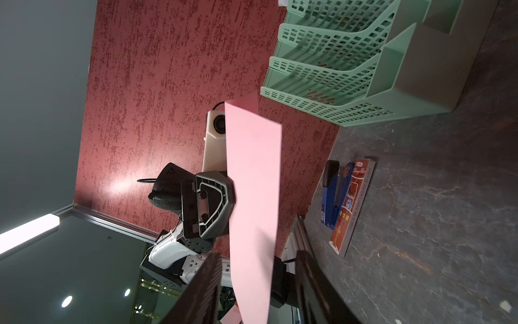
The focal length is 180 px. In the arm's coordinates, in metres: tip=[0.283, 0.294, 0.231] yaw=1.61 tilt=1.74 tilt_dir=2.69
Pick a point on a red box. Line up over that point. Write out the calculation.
Red box: pixel (364, 165)
Going straight down, the gripper lands at: (267, 266)
Error right in the image ≈ 0.124 m
Error up in the image ≈ 0.281 m
Image right, in the arm's axes = (cos(yaw), sin(yaw)) = (cos(1.61), sin(1.61)) = (-0.039, 0.999)
Image up, in the arm's axes = (-sin(yaw), cos(yaw)) = (-0.999, -0.039)
Move = error right × image right + error up × image up = 0.124 × (-0.039, 0.999) + 0.281 × (-0.999, -0.039) = (-0.286, 0.113) m
Goal = tip + move = (0.283, 0.294) + (-0.286, 0.113) = (-0.003, 0.407) m
Distance to move = √((-0.286)² + 0.113²) = 0.308 m
Lined up already (within 0.02 m)? 0.308 ≥ 0.02, so no
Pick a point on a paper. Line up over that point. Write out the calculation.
Paper: pixel (249, 267)
Going straight down, the gripper lands at: (267, 266)
Error right in the image ≈ -0.020 m
Error up in the image ≈ 0.034 m
Image right, in the arm's axes = (cos(yaw), sin(yaw)) = (cos(1.61), sin(1.61)) = (-0.039, 0.999)
Image up, in the arm's axes = (-sin(yaw), cos(yaw)) = (-0.999, -0.039)
Move = error right × image right + error up × image up = -0.020 × (-0.039, 0.999) + 0.034 × (-0.999, -0.039) = (-0.033, -0.021) m
Goal = tip + move = (0.283, 0.294) + (-0.033, -0.021) = (0.250, 0.273) m
Distance to move = √((-0.033)² + (-0.021)²) = 0.039 m
Lined up already (within 0.02 m)? 0.039 ≥ 0.02, so no
